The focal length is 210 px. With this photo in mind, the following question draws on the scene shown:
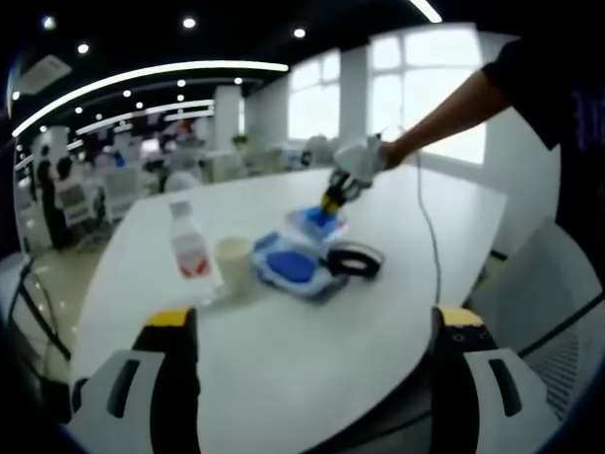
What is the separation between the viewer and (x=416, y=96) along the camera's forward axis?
1913mm

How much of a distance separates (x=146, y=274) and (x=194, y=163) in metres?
2.913

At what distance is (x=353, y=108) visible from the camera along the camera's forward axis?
276.2 cm

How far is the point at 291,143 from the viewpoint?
14.223ft

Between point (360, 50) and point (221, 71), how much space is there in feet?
11.299

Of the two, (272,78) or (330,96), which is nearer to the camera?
(330,96)

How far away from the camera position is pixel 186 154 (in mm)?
2673

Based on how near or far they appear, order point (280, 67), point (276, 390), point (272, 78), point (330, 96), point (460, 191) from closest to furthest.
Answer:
point (276, 390)
point (460, 191)
point (330, 96)
point (280, 67)
point (272, 78)

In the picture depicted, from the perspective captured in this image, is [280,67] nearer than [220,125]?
Yes

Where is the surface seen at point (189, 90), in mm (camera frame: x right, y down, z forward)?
(-3116, -3657, 4172)

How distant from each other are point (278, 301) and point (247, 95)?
22.386ft

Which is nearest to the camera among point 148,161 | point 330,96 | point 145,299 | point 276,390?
point 276,390

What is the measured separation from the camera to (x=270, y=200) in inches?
31.32

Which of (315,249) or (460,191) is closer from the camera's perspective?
(315,249)

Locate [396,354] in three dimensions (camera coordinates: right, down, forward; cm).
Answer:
(12.2, 17.0, 21.8)

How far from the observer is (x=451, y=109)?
228mm

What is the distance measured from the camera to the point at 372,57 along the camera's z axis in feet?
7.042

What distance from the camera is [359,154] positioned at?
0.306 metres

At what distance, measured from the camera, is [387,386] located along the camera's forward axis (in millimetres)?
177

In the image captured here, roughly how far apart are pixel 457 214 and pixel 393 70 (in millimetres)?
2471

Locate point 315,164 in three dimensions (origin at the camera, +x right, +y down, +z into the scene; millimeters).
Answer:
(159, -762, 2473)

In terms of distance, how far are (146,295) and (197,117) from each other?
5740 mm

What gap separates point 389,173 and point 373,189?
60.9cm
